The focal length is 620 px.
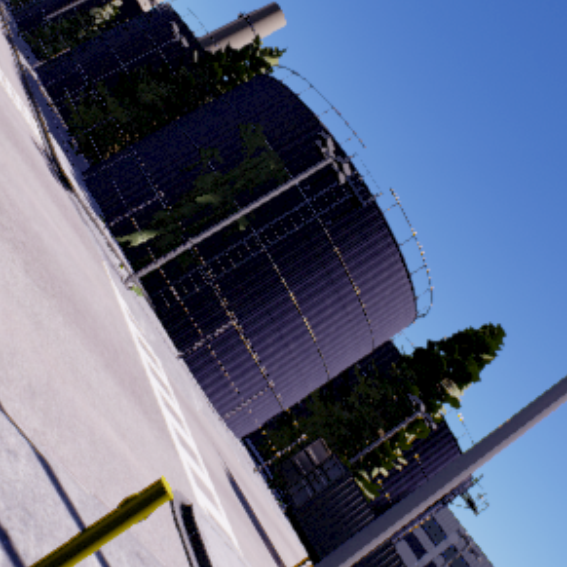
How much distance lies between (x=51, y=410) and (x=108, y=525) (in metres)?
3.71

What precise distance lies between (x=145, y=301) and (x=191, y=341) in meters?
3.23

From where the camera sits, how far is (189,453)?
734 inches

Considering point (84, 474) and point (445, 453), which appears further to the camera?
point (445, 453)

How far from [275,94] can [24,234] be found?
23063mm

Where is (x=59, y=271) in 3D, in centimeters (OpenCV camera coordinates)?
(-524, -38, 1469)

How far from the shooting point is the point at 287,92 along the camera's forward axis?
33444mm

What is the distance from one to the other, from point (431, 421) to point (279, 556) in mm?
15703

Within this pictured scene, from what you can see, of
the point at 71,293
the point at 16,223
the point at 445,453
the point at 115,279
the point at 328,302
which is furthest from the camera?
the point at 445,453

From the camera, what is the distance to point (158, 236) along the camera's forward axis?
30.7 metres

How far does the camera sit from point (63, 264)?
15.7 metres

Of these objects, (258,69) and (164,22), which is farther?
(164,22)

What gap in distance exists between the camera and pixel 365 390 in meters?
42.5

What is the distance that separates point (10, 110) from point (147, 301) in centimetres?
1115

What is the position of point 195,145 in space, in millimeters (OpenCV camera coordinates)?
(-4745, -7599, 32733)

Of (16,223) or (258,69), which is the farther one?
(258,69)

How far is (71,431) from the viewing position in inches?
371

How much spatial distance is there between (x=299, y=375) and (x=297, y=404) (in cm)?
521

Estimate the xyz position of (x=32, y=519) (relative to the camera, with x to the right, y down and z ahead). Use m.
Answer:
(-2.41, 2.17, 6.47)

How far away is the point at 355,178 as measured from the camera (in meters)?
31.5

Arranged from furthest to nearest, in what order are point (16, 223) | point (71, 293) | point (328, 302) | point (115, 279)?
point (328, 302) → point (115, 279) → point (71, 293) → point (16, 223)

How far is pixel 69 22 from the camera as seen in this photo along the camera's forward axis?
5859cm

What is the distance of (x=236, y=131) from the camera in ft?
107
